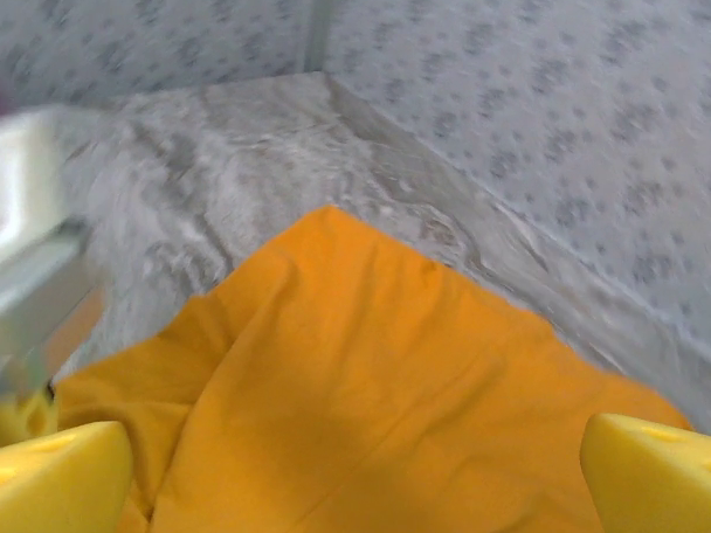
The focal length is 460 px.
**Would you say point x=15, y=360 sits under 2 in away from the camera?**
no

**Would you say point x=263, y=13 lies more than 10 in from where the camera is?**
yes

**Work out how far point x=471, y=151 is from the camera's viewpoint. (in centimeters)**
Point x=471, y=151 sits about 68.4 cm away.

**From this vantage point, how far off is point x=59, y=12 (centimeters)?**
About 56.6 cm from the camera.

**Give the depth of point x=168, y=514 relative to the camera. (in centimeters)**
26.6 cm or so.

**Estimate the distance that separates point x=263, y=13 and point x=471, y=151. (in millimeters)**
It comes to 413 mm.

